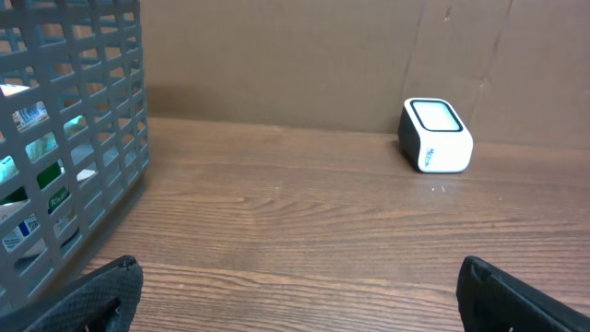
Right or left: which way to slide the gripper toward the basket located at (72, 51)? Left
How far in the gripper's pointing direction does the basket lie beyond the fingertips, in millimetres? 171 mm
